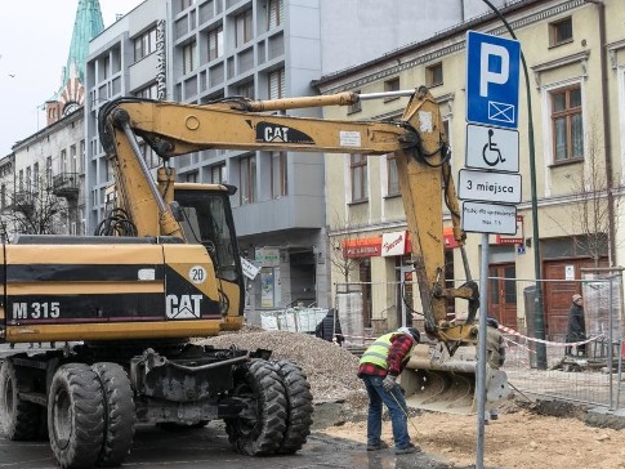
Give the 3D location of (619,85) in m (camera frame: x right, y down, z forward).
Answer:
(7.35, -3.57, 23.72)

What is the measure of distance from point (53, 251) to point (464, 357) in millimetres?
5567

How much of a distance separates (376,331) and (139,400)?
45.4ft

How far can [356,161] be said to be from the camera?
3420 centimetres

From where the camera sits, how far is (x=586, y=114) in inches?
969

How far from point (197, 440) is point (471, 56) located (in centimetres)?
649

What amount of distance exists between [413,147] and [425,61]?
1765 centimetres

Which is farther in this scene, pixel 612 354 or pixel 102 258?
pixel 612 354

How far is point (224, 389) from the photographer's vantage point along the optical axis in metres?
11.0

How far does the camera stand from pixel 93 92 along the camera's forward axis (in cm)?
5533

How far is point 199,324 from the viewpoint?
10830mm

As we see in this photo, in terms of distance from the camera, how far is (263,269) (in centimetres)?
3938

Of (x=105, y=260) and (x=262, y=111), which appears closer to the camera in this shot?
(x=105, y=260)

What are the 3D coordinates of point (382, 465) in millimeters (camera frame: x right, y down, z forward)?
(722, 2400, 10167)

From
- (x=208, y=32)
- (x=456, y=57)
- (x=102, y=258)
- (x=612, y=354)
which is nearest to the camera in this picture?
(x=102, y=258)

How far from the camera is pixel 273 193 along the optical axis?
37.2 meters

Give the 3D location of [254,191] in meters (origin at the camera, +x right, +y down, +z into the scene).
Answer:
(-2.28, -1.69, 38.81)

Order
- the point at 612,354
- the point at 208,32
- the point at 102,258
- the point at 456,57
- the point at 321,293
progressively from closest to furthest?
1. the point at 102,258
2. the point at 612,354
3. the point at 456,57
4. the point at 321,293
5. the point at 208,32

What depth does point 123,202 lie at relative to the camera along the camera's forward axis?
11.9 m

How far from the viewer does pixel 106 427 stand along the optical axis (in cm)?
994

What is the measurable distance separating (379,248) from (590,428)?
2060cm

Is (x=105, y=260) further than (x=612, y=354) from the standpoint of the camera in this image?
No

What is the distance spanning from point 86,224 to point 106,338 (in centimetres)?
4584
